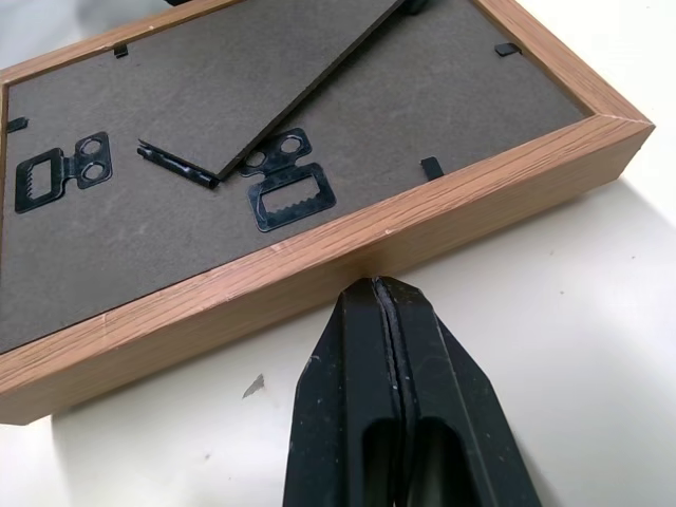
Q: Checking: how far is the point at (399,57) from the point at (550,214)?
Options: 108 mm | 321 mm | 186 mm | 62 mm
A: 62 mm
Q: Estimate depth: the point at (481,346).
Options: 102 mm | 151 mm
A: 102 mm
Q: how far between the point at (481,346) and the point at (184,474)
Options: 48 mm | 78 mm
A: 78 mm
